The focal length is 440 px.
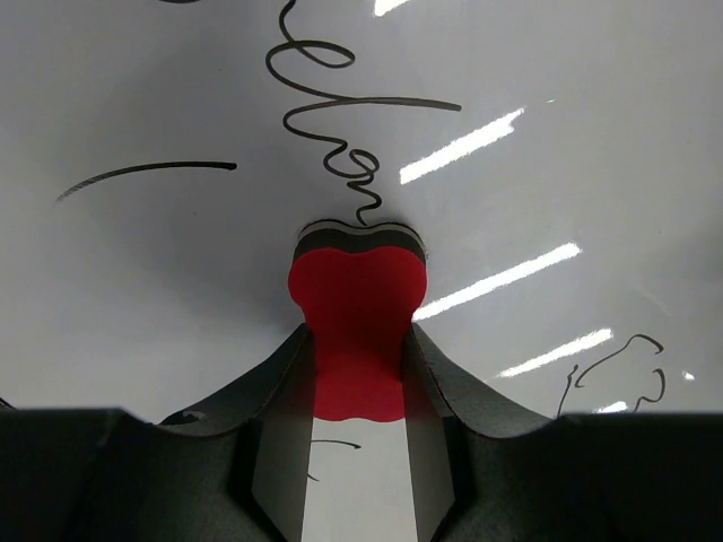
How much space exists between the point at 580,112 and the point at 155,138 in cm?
11.4

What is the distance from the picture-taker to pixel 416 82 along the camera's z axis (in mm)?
113

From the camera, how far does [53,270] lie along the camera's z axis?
0.136 meters

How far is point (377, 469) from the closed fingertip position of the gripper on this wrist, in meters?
0.094

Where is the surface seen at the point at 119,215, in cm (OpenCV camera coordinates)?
(-7.1, -1.8, 12.7)

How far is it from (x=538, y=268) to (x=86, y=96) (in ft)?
0.458

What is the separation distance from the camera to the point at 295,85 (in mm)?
111

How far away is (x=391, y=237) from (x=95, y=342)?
0.367 feet

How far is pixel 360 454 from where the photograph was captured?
20.0 centimetres

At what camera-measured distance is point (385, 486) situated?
0.218 meters

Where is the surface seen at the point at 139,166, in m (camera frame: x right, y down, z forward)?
(-0.061, -0.030, 0.120)

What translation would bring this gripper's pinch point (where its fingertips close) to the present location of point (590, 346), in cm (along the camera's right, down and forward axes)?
(8.9, 0.9, 2.1)

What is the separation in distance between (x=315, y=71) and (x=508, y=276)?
0.288 feet

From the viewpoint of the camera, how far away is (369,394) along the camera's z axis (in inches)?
5.60

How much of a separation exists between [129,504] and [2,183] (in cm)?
12.6

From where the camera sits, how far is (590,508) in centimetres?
3.1

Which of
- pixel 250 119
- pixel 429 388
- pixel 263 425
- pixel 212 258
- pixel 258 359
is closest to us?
pixel 263 425

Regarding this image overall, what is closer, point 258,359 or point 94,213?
point 94,213

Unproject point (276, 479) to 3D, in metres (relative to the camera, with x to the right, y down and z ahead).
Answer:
(-0.014, 0.033, 0.072)

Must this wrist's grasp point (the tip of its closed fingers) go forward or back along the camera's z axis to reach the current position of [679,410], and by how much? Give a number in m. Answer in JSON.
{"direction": "forward", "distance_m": 0.051}

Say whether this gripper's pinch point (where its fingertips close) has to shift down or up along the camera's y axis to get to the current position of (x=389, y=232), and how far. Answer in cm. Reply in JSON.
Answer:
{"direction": "up", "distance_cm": 3.0}

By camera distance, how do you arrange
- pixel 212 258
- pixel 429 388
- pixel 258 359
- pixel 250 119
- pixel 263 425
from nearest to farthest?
pixel 263 425, pixel 429 388, pixel 250 119, pixel 212 258, pixel 258 359

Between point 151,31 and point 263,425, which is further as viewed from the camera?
point 151,31

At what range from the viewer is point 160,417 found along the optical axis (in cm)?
17.8

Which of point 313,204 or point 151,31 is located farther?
point 313,204

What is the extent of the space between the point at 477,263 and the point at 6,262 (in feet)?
0.480

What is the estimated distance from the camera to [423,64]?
0.363ft
